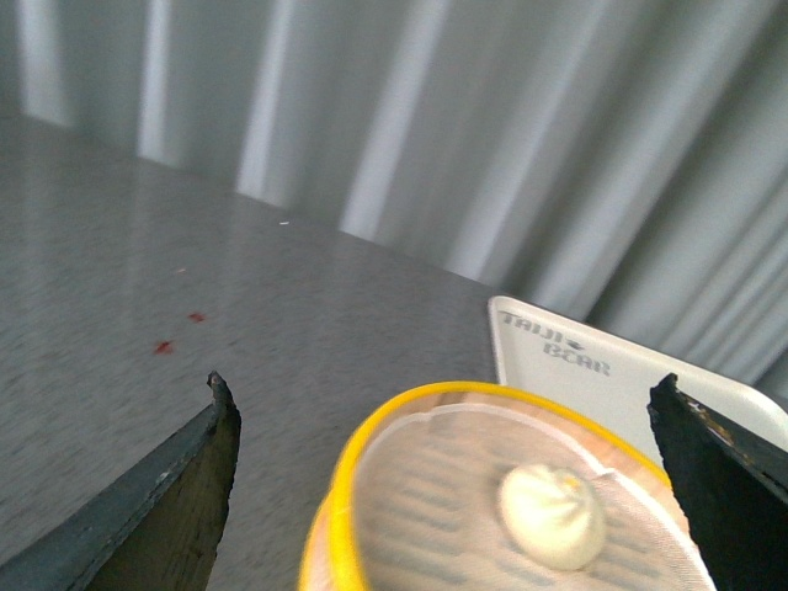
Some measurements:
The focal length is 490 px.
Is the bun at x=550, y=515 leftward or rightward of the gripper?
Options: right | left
right
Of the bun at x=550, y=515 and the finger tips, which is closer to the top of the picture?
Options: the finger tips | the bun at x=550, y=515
the finger tips
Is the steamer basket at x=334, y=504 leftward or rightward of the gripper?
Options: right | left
left
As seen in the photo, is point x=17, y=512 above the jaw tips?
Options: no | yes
no
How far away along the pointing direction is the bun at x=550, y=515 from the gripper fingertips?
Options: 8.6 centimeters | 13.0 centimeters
8.6 centimeters
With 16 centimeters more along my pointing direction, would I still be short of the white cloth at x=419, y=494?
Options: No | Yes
No
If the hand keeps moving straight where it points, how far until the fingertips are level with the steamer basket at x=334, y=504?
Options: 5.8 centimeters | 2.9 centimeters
5.8 centimeters
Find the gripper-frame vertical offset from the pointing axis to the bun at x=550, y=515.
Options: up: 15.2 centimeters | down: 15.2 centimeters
down: 15.2 centimeters
